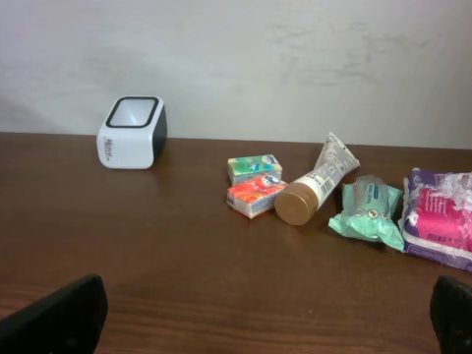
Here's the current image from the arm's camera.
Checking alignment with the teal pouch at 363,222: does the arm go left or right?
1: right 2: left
1

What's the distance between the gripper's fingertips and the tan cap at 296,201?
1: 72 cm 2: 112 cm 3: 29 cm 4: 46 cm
3

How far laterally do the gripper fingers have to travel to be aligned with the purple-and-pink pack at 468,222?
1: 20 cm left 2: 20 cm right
2

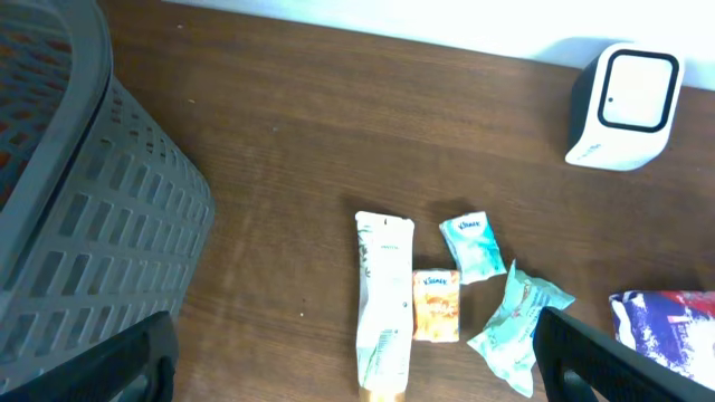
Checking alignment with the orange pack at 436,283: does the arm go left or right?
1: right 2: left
1

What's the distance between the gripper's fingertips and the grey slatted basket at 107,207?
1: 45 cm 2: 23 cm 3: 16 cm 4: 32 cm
2

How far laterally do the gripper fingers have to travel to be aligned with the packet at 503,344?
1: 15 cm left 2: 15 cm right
2

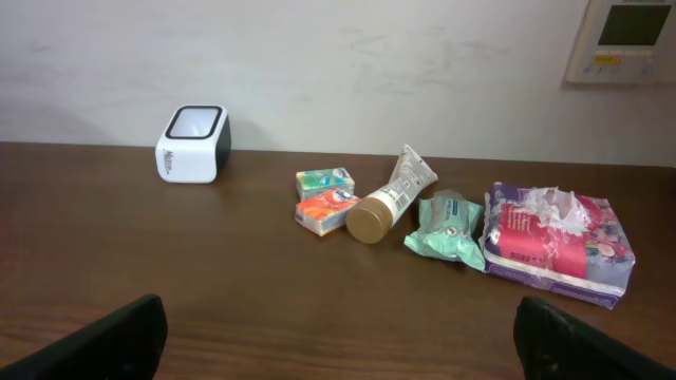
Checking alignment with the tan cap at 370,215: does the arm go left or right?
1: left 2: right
2

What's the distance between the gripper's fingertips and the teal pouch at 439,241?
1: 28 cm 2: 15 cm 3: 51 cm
1

